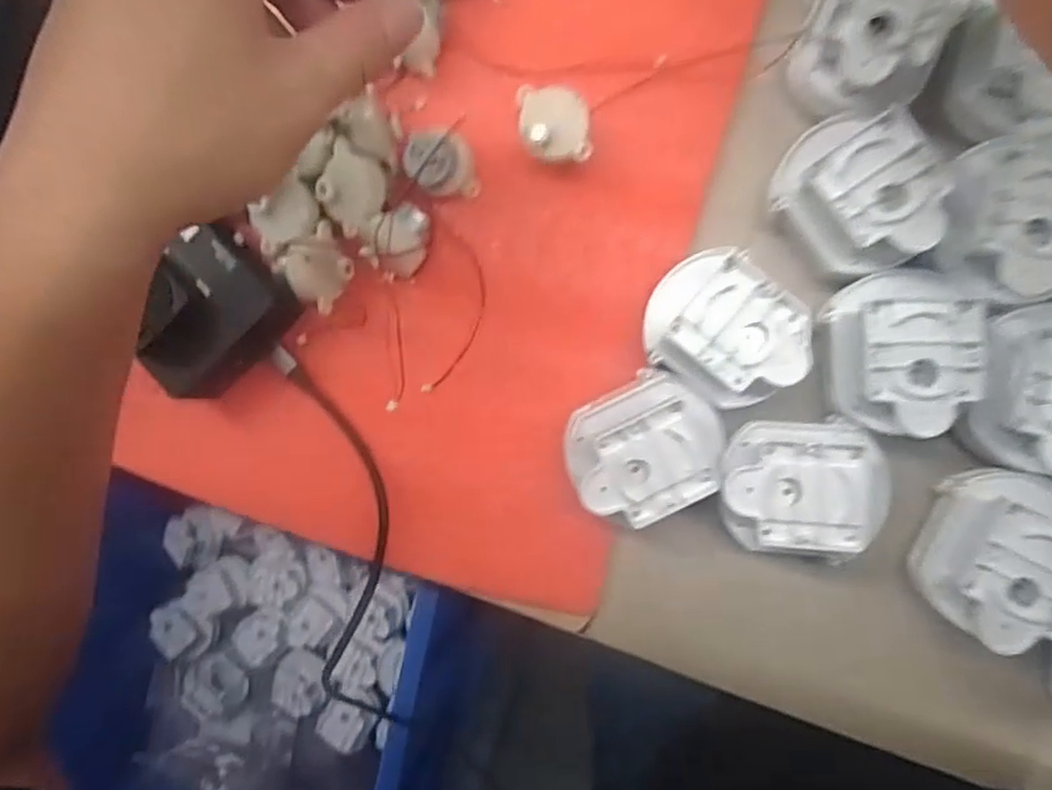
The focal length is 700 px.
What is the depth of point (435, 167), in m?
0.324
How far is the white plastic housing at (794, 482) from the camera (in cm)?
30.6
